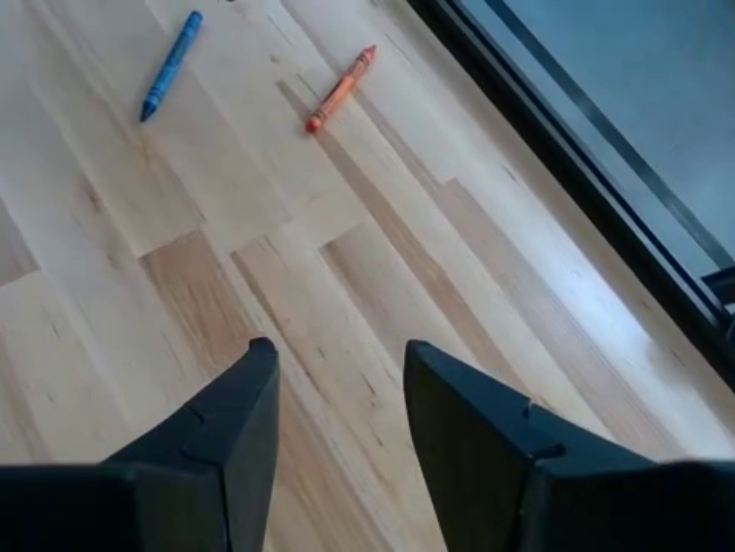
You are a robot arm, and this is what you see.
From where the fingers are now, what move reaches the blue crayon at [175, 60]? Give all three directions.
Answer:
left by 9.1 centimeters, up by 7.4 centimeters and forward by 24.3 centimeters
Moving forward 20 centimeters along where it's aimed, does the hand stay short of the reddish-orange crayon at [339, 94]? Yes or no?
Answer:
yes
